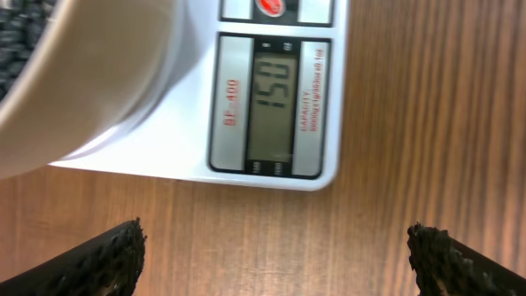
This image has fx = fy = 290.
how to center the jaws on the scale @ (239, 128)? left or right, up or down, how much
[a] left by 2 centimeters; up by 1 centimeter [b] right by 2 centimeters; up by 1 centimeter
a
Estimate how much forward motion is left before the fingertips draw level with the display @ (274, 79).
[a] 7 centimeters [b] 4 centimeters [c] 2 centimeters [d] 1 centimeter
a
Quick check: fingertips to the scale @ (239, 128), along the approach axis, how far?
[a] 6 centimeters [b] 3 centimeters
a
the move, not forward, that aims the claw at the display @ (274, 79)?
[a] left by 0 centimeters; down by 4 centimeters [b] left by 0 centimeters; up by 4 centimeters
b
